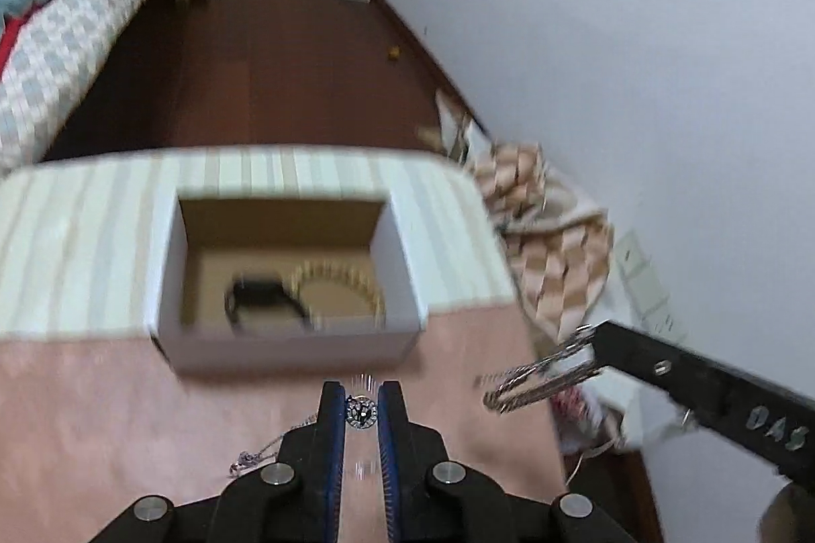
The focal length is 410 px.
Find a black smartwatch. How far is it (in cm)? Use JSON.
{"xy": [252, 292], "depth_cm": 31.3}
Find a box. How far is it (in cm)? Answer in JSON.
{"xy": [219, 240], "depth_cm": 34.1}
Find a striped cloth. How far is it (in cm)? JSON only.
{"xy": [62, 256], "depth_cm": 31.2}
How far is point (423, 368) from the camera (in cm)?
33.1
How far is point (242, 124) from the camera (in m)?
1.139
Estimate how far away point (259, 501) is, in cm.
6.5
